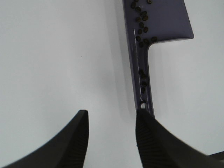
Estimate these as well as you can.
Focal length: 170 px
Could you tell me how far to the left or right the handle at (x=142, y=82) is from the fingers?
Right by 6.0 cm
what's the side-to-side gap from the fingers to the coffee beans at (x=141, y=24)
Right by 5.8 cm
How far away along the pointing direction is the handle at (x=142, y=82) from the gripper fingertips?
19.0 cm
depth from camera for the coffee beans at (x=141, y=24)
31.1 cm
